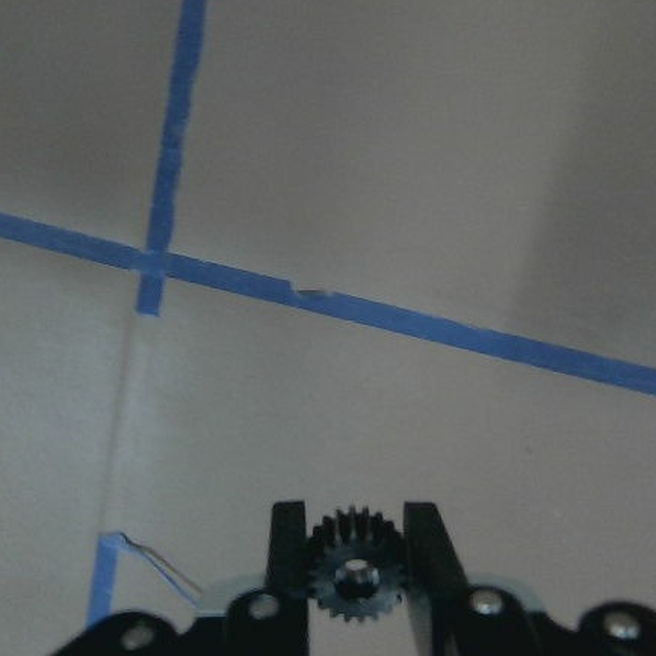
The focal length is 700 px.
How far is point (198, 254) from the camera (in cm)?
27.4
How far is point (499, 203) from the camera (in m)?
0.254
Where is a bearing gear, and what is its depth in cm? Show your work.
Pixel: (357, 573)
Edge pixels: (356, 511), (356, 618)
Size in pixels = 618 - 511 = 107 px
True size ≈ 2.1 cm
Depth = focal length * true size / size in pixels = 700 * 2.1 / 107 = 13.7 cm
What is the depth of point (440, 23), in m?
0.244
